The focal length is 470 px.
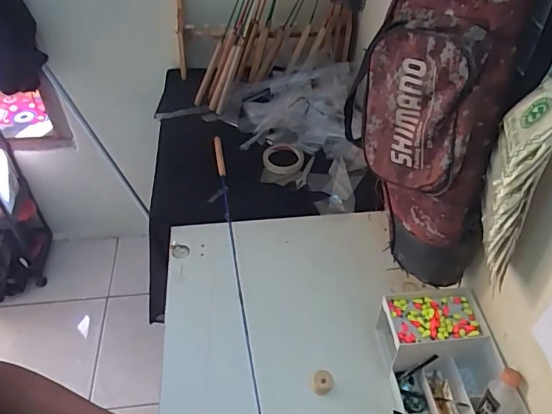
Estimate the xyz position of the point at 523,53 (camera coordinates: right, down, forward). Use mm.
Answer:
(283, -176, 528)

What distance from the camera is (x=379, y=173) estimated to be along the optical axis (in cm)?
67.6

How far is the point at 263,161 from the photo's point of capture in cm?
108.8

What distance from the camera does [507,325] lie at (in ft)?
2.122

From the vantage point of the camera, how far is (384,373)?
0.735 metres

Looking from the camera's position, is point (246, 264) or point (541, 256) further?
point (246, 264)

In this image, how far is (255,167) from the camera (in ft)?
3.536

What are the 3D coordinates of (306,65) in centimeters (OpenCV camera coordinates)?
(8.3, -37.5, 124.1)

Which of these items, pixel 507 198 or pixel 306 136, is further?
pixel 306 136

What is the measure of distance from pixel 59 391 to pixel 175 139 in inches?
31.85

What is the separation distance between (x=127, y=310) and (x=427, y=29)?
1436 mm

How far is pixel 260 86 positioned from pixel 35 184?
0.882 metres

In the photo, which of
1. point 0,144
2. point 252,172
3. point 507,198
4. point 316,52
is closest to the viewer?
point 507,198

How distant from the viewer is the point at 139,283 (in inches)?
65.98

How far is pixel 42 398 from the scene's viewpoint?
406 mm

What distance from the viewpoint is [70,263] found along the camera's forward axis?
1.734 meters

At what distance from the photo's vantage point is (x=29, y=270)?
1638 mm

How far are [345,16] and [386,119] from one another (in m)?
0.776

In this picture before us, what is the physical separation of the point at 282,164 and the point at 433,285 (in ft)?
1.561

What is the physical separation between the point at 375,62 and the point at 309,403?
507 mm

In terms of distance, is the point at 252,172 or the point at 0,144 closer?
the point at 252,172

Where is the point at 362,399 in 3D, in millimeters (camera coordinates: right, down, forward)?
(133, 293, 712)

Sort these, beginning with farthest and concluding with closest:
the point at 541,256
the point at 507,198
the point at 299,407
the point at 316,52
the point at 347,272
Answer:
the point at 316,52 → the point at 347,272 → the point at 299,407 → the point at 541,256 → the point at 507,198
